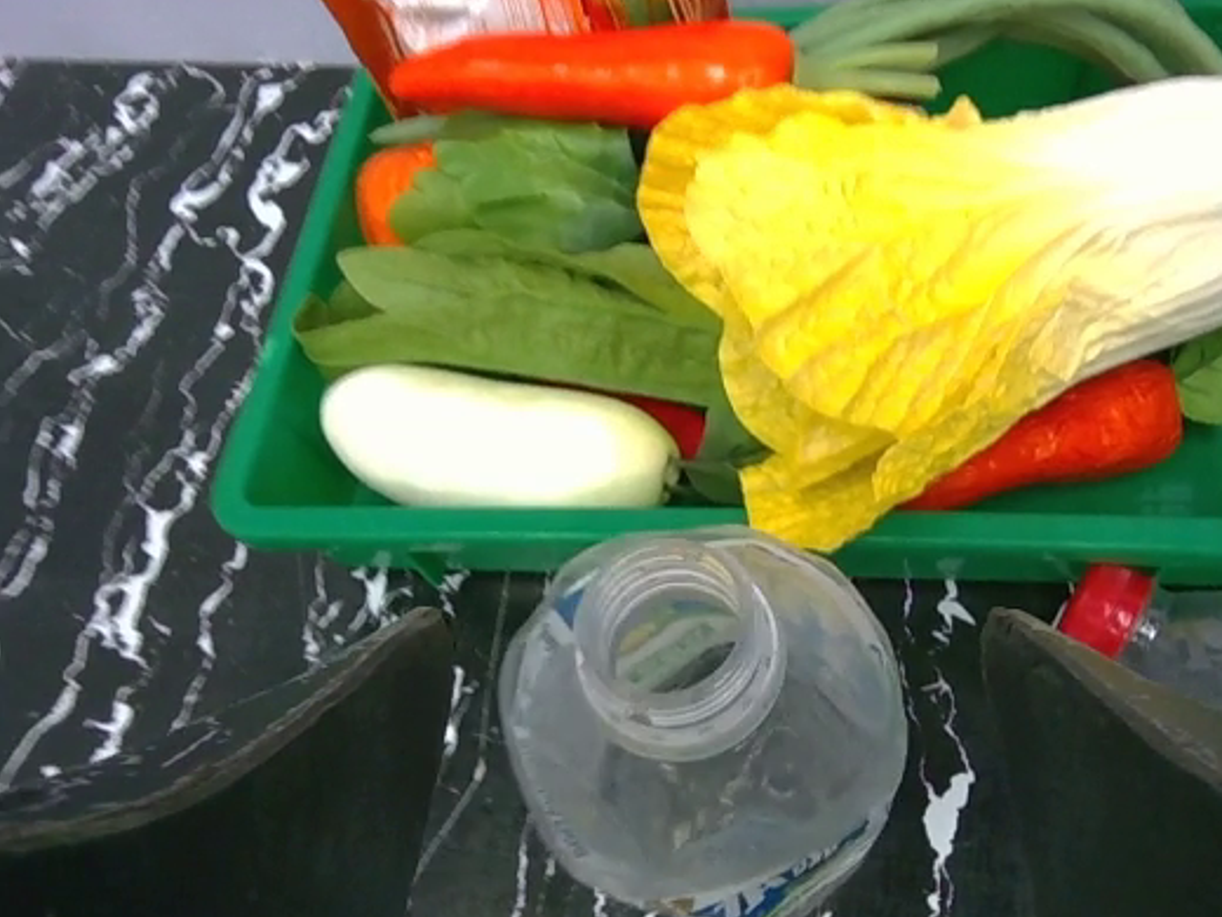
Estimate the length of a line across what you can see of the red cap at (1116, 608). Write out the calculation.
Actual span ~ 2.0 cm
Edge pixels: (1078, 588), (1138, 620)
Span in pixels = sqrt((1138 - 1078)**2 + (620 - 588)**2) = 68 px
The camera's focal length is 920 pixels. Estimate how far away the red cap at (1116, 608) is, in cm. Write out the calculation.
Depth = focal length * actual span / span in pixels = 920 * 2.0 / 68 = 27.1 cm
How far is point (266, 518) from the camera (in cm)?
29.7
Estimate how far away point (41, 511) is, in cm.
38.4
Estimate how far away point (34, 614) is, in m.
0.36
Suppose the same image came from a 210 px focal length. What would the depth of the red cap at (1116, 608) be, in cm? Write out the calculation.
Depth = focal length * actual span / span in pixels = 210 * 2.0 / 68 = 6.2 cm
